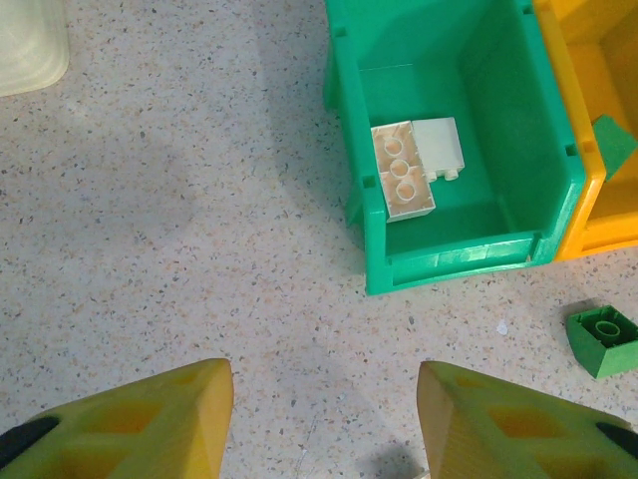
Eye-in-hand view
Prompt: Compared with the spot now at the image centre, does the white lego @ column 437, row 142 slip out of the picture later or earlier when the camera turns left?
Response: earlier

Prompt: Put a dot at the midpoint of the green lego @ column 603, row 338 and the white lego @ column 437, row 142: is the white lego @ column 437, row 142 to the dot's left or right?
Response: left

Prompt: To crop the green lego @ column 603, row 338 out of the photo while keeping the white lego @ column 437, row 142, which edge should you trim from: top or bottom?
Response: bottom

